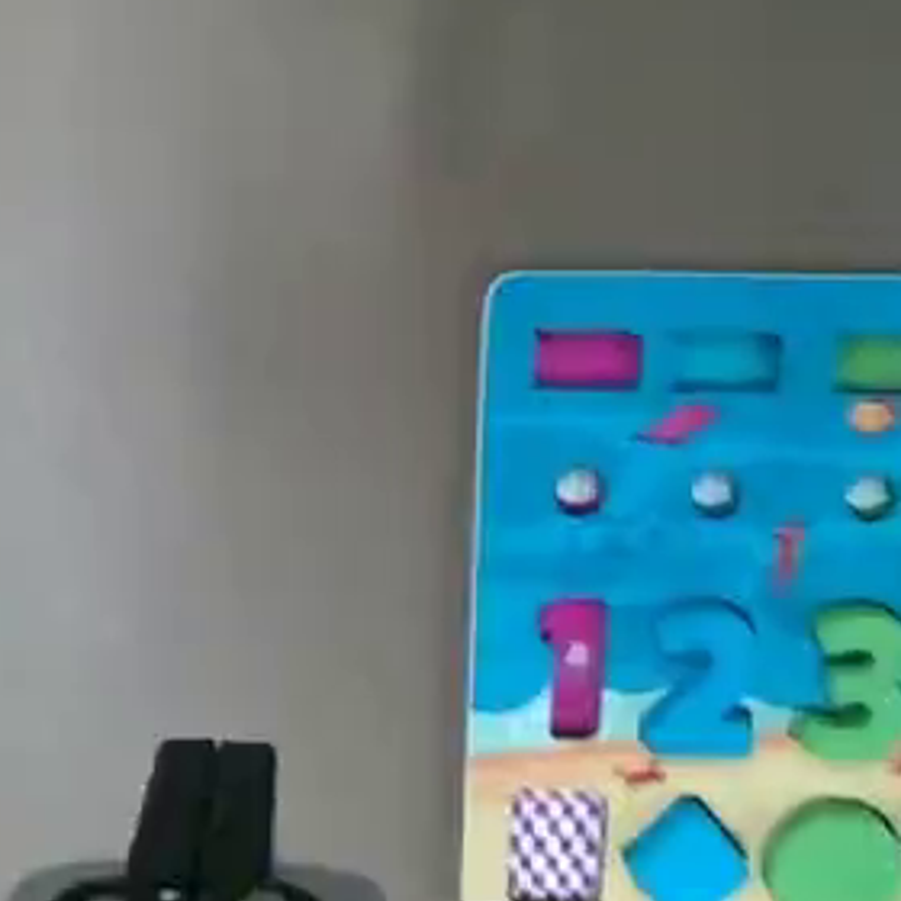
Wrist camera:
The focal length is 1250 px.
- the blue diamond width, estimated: 1.1 inches
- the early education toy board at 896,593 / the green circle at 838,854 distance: 2.8 inches
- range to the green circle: 12.5 inches
